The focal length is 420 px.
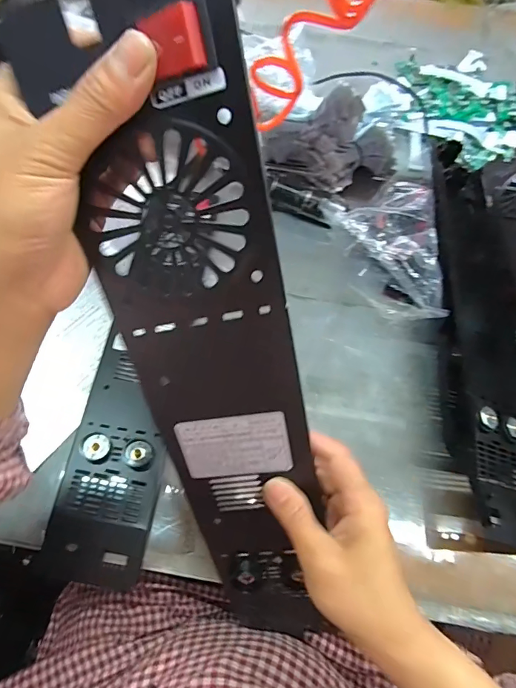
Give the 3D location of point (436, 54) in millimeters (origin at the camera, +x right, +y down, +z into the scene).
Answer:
(364, -599, 942)

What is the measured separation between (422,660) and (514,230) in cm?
55.5

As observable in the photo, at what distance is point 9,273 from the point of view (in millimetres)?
168

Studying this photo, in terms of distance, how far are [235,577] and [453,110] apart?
81.2 cm

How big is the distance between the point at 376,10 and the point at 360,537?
112.9 cm

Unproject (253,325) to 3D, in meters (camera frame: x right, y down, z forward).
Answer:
(-0.004, -0.010, 0.230)

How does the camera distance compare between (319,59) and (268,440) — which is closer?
(268,440)

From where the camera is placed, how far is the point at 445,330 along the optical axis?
0.52 metres

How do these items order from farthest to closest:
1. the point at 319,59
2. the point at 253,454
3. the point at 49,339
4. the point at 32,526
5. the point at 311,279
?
the point at 319,59, the point at 311,279, the point at 49,339, the point at 32,526, the point at 253,454

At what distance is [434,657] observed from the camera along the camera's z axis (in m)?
0.25

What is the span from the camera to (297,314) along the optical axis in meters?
0.54

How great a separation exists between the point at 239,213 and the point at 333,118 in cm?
54.0

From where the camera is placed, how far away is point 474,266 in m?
0.61

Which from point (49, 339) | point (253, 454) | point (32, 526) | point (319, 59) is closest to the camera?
point (253, 454)

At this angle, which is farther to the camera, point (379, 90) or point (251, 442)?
point (379, 90)

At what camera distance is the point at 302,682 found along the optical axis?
361 mm

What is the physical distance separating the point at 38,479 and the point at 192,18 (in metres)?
0.41

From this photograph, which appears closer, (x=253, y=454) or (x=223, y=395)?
(x=223, y=395)

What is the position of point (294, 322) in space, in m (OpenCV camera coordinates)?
(0.044, -0.025, 0.538)

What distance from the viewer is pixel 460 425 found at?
46.1 cm

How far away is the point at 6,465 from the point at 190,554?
246 millimetres

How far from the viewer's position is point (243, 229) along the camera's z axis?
202 mm

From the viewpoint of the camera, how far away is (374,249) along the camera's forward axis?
494mm
